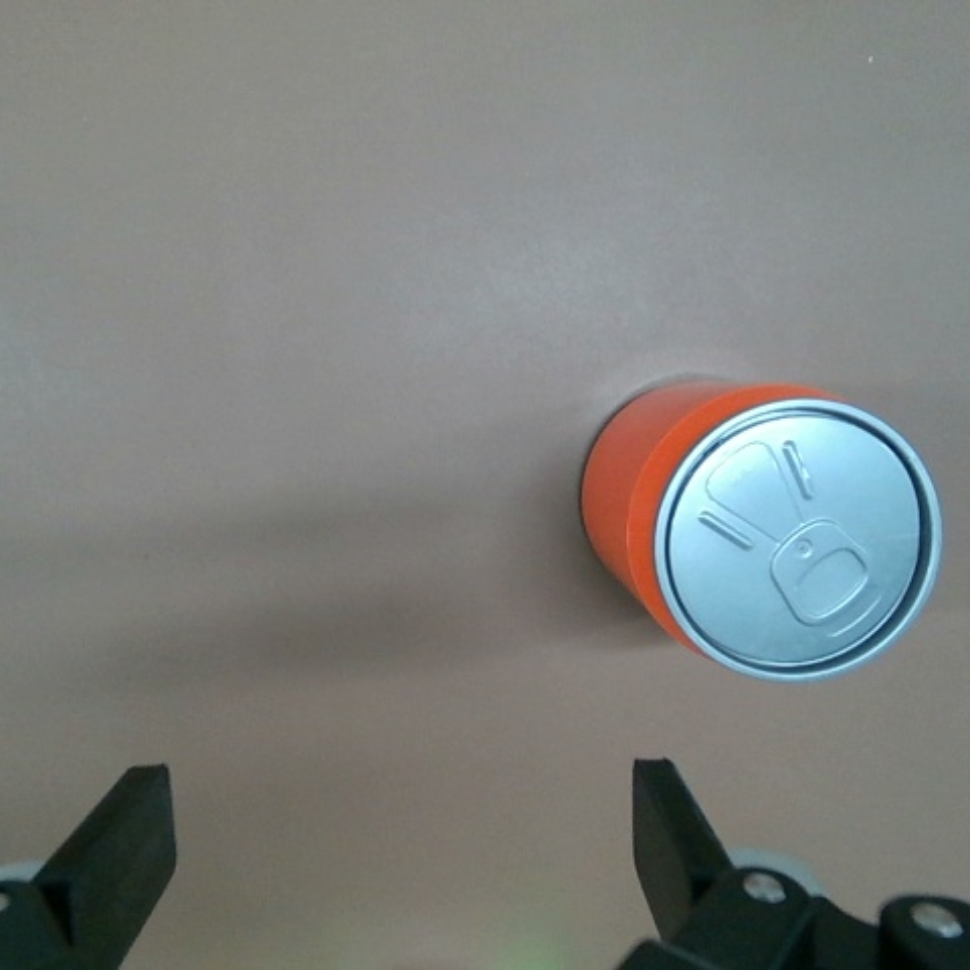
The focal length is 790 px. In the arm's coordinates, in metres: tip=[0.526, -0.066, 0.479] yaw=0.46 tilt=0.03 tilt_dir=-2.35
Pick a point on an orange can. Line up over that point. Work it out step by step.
Orange can: pixel (754, 536)
Going straight down, the gripper lands at: (451, 487)
Offset right in the picture ≈ 0.175 m
Offset up in the picture ≈ -0.005 m
Picture right, in the arm's axes = (cos(yaw), sin(yaw)) = (cos(0.46), sin(0.46)) = (0.896, 0.444)
Picture up, in the arm's axes = (-sin(yaw), cos(yaw)) = (-0.444, 0.896)
Move = offset right × picture right + offset up × picture up = 0.175 × (0.896, 0.444) + (-0.005) × (-0.444, 0.896) = (0.159, 0.073) m
New position = tip + move = (0.526, -0.066) + (0.159, 0.073) = (0.685, 0.007) m
Length of the move = √(0.159² + 0.073²) = 0.175 m
Lined up already (within 0.02 m)? 0.175 ≥ 0.02, so no
